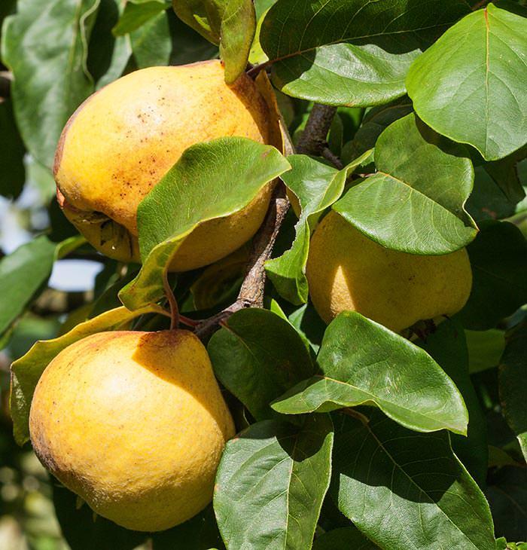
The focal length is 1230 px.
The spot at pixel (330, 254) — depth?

Maybe 49.8 centimeters.

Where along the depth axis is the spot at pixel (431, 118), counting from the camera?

45.9 centimeters.

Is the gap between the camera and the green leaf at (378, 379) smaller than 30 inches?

Yes.

